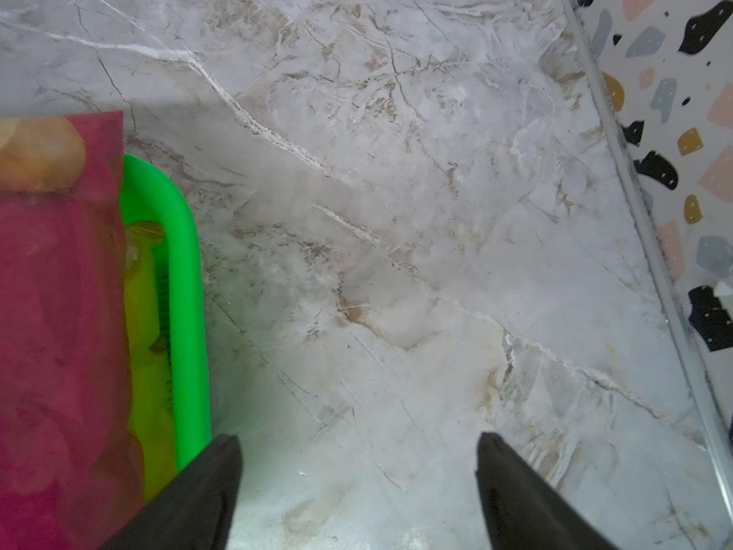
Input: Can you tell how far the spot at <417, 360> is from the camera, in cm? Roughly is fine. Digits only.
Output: 25
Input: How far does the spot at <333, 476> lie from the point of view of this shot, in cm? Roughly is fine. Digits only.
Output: 23
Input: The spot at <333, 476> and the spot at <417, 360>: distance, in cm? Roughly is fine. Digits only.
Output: 10
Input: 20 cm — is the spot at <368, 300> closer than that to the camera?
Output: no
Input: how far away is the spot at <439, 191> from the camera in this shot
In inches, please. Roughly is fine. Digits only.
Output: 11
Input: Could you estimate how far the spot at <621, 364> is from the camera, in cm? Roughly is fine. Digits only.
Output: 26
